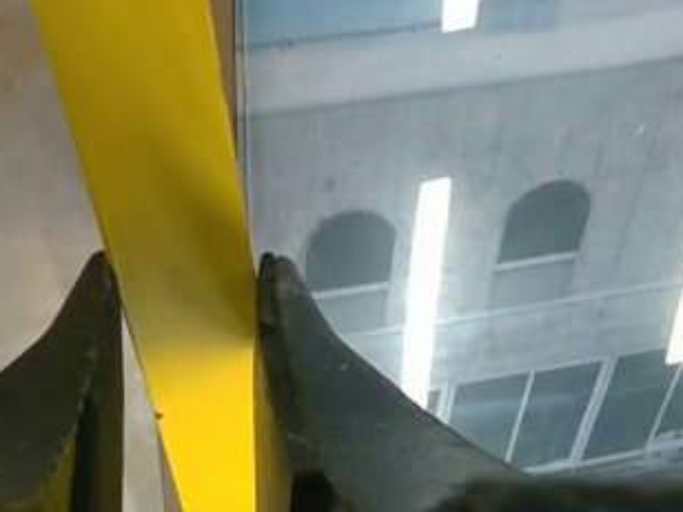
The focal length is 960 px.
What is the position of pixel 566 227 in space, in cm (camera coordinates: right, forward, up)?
(4.0, 18.4, 0.6)

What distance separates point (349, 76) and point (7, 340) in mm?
78

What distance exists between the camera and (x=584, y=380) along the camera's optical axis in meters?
0.22

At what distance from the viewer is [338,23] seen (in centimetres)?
14.2

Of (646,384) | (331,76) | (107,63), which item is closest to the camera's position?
(107,63)

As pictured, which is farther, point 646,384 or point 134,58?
point 646,384

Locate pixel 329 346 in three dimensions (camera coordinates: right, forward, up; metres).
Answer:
(-0.002, 0.114, -0.010)

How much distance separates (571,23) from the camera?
153 mm

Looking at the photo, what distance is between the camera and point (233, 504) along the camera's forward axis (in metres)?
0.16

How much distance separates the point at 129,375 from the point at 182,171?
77 mm

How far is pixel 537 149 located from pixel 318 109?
0.04 meters

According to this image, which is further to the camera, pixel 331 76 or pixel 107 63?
pixel 331 76

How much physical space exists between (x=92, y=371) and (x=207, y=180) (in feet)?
0.10

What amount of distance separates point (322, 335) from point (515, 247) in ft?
0.25

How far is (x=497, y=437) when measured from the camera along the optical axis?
0.23 m

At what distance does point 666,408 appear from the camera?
23.5cm

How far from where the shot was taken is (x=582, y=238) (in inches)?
7.37

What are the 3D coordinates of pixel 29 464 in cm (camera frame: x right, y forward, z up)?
(-2.5, 7.5, -1.7)

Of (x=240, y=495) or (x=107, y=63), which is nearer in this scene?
(x=107, y=63)

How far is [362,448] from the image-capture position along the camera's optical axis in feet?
0.28

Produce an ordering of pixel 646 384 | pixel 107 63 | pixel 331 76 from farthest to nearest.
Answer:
pixel 646 384 → pixel 331 76 → pixel 107 63

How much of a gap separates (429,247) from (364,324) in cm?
2.1

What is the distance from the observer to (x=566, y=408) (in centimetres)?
22.5
